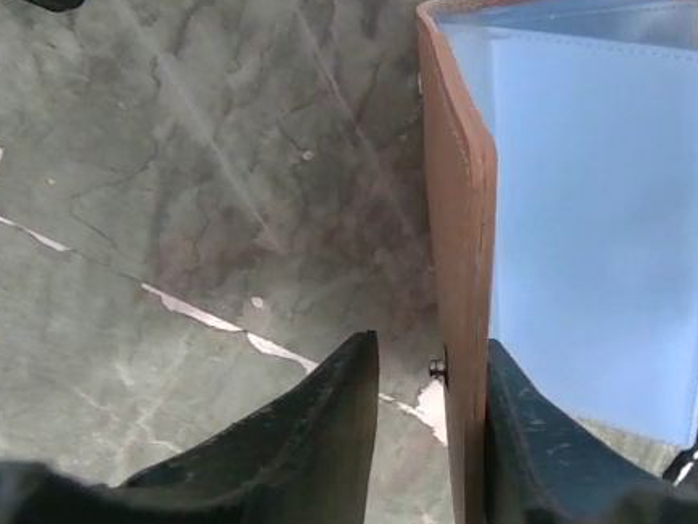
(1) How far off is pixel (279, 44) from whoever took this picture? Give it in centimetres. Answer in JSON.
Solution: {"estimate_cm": 14.6}
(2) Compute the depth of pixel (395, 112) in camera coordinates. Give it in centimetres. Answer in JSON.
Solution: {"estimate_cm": 16.1}
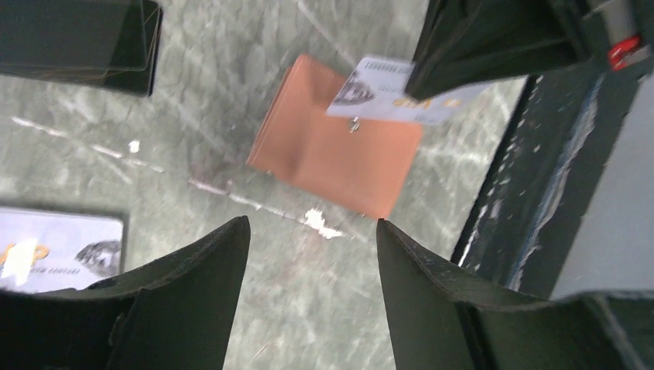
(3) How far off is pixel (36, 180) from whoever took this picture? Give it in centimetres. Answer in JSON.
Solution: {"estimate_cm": 19.1}
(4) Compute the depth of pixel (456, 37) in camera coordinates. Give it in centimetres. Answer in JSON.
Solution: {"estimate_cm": 13.4}
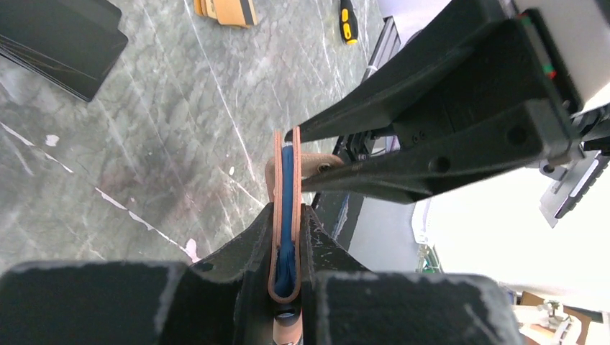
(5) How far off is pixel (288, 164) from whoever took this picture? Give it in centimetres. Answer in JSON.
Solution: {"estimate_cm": 12.6}
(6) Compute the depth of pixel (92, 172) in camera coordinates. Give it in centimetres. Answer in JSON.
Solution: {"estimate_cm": 20.2}
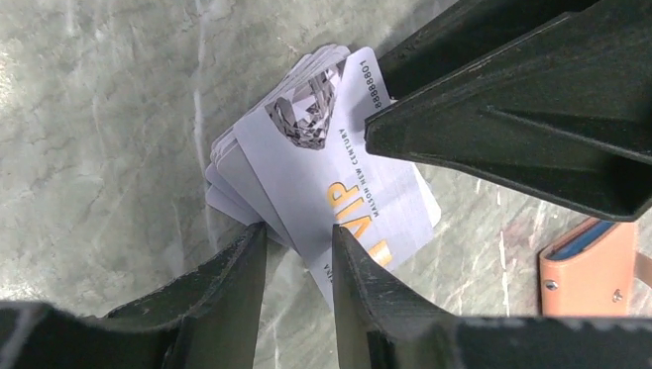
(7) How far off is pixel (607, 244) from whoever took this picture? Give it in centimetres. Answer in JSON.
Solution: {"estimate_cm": 24.7}
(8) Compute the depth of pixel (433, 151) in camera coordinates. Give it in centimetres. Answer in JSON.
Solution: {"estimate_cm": 13.2}
